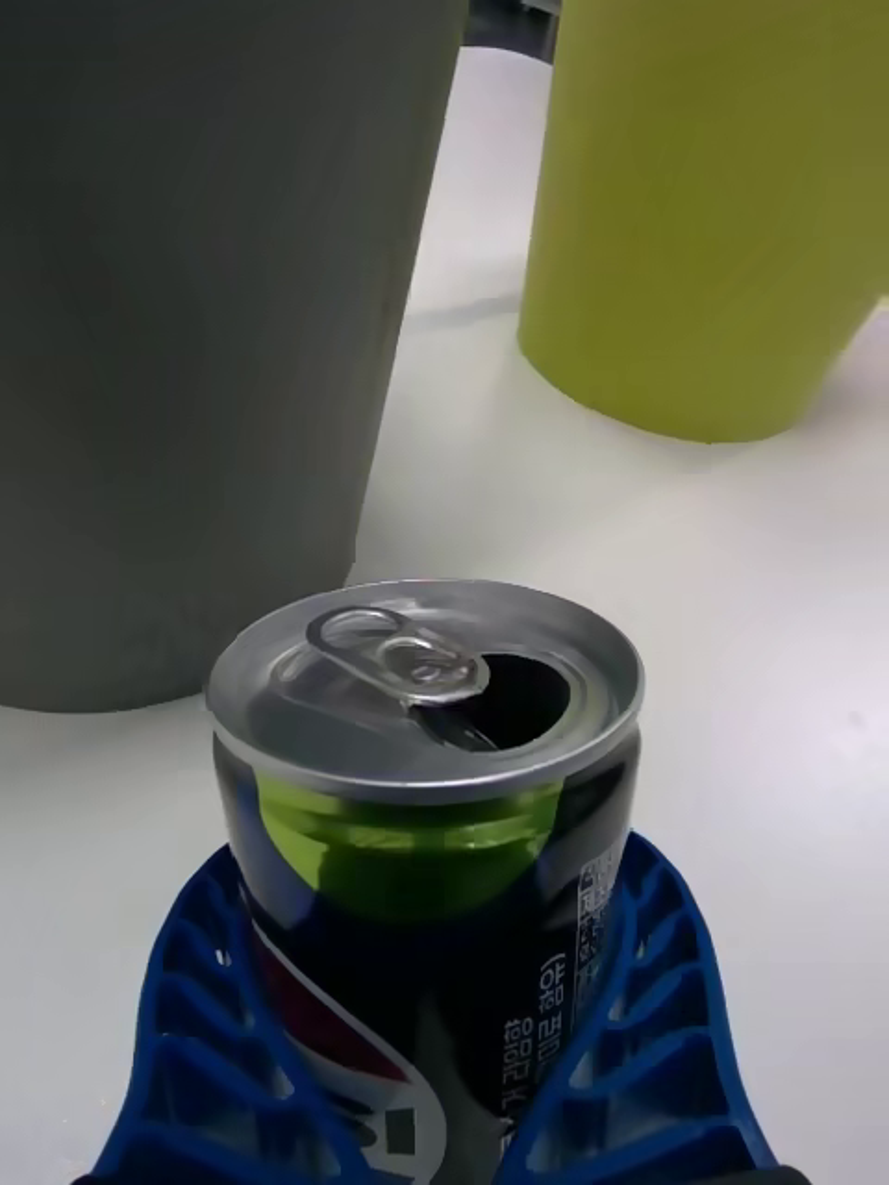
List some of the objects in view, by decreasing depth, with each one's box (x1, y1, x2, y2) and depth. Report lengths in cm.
yellow-green bin: [519, 0, 889, 441]; 27.7 cm
gray bin: [0, 0, 465, 711]; 12.0 cm

